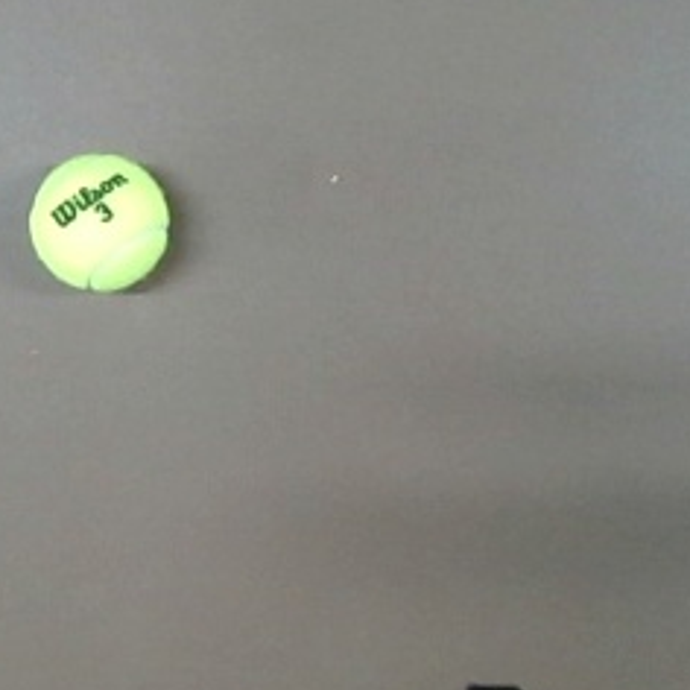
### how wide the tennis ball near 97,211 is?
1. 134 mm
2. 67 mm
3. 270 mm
2

